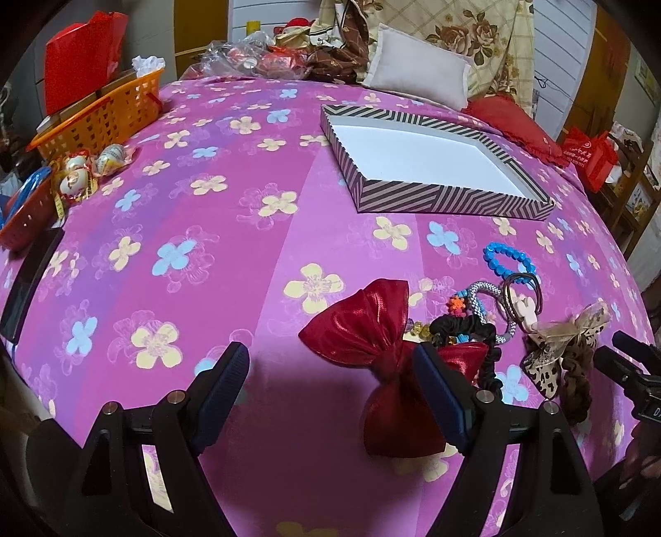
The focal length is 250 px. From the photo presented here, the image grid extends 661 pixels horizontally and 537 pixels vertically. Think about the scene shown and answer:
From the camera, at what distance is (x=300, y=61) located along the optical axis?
659 millimetres

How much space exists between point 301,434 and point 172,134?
0.42 m

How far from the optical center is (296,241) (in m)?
0.20

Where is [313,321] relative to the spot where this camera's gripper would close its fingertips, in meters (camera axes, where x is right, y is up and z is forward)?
(-0.010, 0.009, 0.017)

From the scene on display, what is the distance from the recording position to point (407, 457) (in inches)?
4.53

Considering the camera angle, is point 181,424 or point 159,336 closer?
point 181,424

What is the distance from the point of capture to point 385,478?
0.11m

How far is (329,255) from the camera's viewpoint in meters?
0.20

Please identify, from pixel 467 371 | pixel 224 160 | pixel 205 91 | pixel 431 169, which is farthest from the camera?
pixel 205 91

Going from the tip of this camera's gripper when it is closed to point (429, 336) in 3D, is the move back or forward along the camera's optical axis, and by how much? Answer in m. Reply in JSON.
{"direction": "forward", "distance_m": 0.027}

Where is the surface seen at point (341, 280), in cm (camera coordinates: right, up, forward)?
(0.8, -0.2, 18.3)

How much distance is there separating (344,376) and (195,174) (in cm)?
26.4

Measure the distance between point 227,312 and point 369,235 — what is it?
0.426ft

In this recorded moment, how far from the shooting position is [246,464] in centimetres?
10.5

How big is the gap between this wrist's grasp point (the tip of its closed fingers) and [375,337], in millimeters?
24

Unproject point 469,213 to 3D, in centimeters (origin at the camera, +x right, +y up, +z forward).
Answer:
(15.6, 7.2, 25.1)

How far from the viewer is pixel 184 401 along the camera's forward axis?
66mm

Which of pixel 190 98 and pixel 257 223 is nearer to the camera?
pixel 257 223

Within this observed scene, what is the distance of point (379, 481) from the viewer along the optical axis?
0.11 m

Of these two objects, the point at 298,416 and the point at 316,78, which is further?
the point at 316,78

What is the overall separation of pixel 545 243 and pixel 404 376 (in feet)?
1.00

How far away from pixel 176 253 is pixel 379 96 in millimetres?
604

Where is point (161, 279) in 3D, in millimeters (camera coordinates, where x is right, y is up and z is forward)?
(-131, -2, 165)

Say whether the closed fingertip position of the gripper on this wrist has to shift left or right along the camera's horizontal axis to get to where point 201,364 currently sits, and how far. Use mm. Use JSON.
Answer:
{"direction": "left", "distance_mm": 79}

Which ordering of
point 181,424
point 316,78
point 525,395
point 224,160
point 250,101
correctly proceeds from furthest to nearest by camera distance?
1. point 316,78
2. point 250,101
3. point 224,160
4. point 525,395
5. point 181,424

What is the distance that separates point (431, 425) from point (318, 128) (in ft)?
1.27

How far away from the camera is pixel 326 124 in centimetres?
29.8
